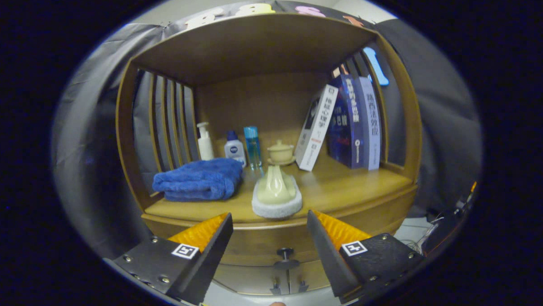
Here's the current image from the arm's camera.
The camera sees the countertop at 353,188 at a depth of 22.8 centimetres.
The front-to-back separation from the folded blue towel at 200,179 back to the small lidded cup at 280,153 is 17.3 centimetres.
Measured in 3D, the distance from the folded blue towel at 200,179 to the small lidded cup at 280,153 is 23.5 centimetres.
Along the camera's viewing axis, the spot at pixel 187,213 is 20.1 centimetres out.
